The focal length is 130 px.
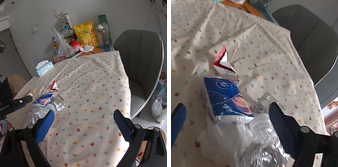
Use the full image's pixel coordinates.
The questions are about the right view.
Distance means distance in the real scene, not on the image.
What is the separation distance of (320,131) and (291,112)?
0.309 feet

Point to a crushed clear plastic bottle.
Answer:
[260,158]

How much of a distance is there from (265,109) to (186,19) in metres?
0.291

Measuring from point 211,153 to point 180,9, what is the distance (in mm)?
378

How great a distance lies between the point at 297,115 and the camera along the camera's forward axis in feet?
0.798

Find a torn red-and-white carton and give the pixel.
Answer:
(225,64)

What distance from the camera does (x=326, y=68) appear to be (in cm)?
60.5

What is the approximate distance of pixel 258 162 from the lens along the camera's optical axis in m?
0.121

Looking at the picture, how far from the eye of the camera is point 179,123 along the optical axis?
8.5 centimetres

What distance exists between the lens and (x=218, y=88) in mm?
159

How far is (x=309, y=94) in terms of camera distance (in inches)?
12.26

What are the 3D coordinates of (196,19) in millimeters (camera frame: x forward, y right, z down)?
(287, -150, -171)

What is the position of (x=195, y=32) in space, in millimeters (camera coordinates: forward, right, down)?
(247, -129, -115)

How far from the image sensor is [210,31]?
0.914 feet

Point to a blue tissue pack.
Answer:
[227, 97]

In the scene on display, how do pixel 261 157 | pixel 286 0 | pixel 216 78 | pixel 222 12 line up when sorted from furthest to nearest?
pixel 286 0
pixel 222 12
pixel 216 78
pixel 261 157

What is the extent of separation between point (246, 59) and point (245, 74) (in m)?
0.047

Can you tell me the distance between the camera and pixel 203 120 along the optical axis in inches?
5.94

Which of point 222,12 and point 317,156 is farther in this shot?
point 222,12

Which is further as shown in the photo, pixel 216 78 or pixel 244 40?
pixel 244 40
